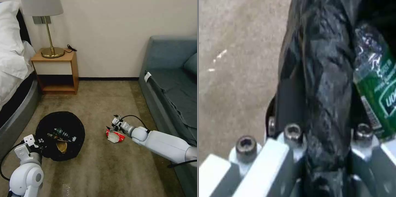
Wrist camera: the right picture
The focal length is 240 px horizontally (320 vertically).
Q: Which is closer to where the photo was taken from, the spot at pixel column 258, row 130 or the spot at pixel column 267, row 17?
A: spot at pixel column 258, row 130
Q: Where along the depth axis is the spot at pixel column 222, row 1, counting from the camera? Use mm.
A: 567
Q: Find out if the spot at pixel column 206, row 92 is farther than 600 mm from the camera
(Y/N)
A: N
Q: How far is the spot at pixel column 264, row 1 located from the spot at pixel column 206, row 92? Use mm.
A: 243
